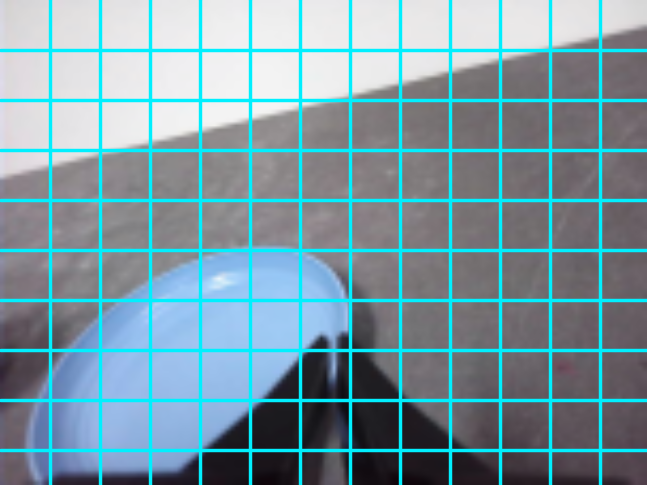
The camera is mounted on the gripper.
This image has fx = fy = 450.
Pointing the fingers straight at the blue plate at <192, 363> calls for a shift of 9.4cm left and 11.6cm down.
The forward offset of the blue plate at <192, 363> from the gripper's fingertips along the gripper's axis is 15.3cm.
